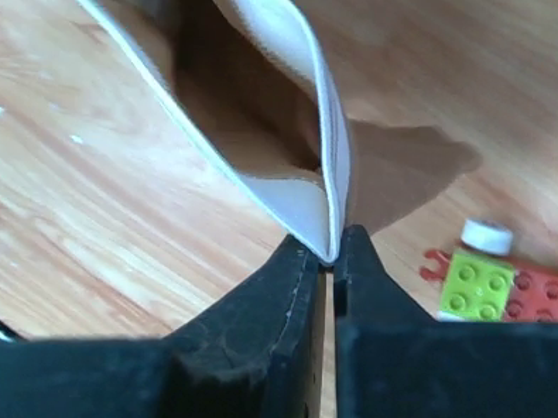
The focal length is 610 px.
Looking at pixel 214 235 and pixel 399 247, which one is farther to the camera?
pixel 214 235

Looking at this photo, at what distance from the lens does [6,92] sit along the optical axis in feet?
1.38

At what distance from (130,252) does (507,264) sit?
0.24 meters

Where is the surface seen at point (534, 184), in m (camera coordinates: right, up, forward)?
(0.147, 0.014, 0.332)

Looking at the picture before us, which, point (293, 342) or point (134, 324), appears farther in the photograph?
point (134, 324)

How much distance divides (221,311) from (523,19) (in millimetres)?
297

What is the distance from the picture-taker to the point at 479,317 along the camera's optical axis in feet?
1.00

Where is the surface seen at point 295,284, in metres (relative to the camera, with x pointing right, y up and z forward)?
(0.003, -0.013, 0.104)

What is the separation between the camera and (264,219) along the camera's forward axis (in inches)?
14.95

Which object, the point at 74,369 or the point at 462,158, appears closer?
the point at 74,369

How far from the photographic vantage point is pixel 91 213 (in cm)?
41.4

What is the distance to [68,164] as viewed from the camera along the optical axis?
1.357ft

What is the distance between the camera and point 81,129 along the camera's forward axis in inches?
16.06

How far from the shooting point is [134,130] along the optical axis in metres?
0.40

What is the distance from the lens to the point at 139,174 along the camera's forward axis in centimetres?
40.0

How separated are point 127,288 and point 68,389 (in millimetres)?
391

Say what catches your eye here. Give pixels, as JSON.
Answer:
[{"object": "brown cloth", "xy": [232, 95]}]

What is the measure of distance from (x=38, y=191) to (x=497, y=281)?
29.9 cm
